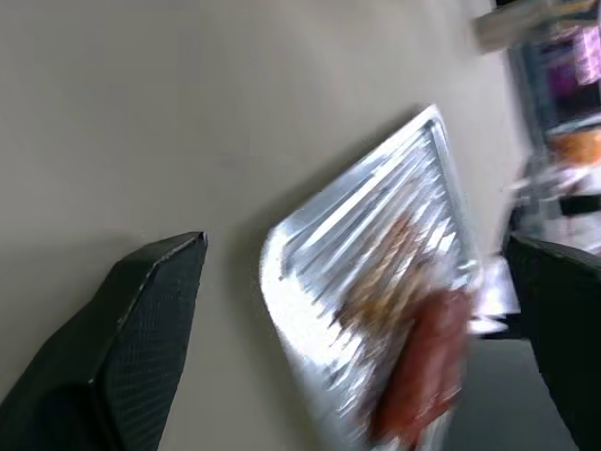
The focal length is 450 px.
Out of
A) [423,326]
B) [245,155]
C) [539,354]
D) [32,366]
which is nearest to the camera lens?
[32,366]

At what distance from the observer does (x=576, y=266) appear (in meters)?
0.07

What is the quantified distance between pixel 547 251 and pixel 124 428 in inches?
2.99

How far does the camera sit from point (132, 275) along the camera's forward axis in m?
0.07

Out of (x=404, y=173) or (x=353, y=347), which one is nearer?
(x=353, y=347)

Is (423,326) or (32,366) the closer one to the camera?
(32,366)

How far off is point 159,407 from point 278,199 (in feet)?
0.27

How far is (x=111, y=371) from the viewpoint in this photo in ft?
0.20

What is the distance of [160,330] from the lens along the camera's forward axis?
7.5cm

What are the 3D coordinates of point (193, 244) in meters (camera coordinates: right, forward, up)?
(-0.021, 0.090, -0.004)

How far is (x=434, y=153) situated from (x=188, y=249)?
230 millimetres

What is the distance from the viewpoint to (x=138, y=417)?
6.7cm

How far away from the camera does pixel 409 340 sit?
211mm

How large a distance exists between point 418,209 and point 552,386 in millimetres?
179

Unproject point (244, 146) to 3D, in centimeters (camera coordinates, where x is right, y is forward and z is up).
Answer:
(-1.7, 13.7, 2.4)

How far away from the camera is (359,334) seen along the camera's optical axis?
0.18 m

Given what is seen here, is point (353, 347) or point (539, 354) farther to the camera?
point (353, 347)

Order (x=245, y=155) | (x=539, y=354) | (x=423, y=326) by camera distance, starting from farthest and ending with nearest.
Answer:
(x=423, y=326) > (x=245, y=155) > (x=539, y=354)

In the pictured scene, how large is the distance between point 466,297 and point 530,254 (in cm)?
16.2

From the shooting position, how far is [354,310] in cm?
18.0

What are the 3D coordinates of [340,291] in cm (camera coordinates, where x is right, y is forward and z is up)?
(1.6, 17.3, -2.5)

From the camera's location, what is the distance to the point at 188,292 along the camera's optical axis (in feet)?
0.29

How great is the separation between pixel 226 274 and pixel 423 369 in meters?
0.12
